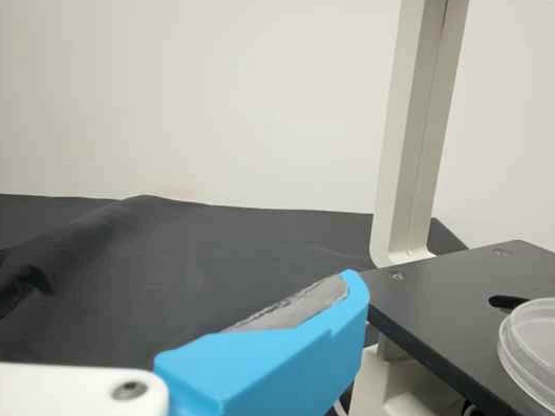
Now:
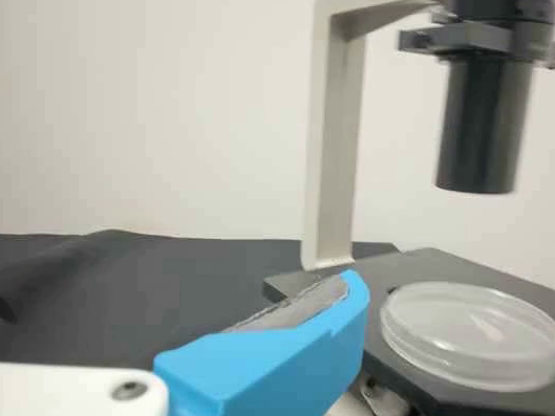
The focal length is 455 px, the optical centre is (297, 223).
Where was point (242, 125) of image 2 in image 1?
[284, 90]
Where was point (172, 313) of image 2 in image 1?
[211, 291]
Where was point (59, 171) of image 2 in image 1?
[92, 134]
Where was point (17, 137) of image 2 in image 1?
[50, 98]
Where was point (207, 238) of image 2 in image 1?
[242, 209]
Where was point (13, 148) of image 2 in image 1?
[45, 109]
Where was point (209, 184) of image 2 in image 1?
[246, 153]
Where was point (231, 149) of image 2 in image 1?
[270, 116]
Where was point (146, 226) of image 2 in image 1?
[180, 195]
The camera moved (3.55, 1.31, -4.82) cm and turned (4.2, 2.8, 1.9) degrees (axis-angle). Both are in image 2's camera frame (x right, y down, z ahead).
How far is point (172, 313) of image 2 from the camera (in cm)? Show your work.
Same point in image 1: (211, 291)
Lens distortion: small
Corrected for the turn = (211, 291) rotated by (-4.2, -2.8, -1.9) degrees = (189, 330)
Disparity in x = 189 - 172 = 17 px
Pixels from centre = 189 - 297 = -108 px
Depth = (focal length · move right - pixels from centre · move ahead) / disparity = (455 · 3.55 - (-108) · (-4.82)) / 17 = (1615.25 - 520.56) / 17 = 1094.69 / 17 = 64.4 cm
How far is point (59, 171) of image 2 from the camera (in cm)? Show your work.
Same point in image 1: (92, 134)
Lens distortion: small
Corrected for the turn = (92, 134) rotated by (-4.2, -2.8, -1.9) degrees = (65, 174)
Disparity in x = 65 - 59 = 6 px, too small to triangulate
Estimated depth ≈ 99.5 cm
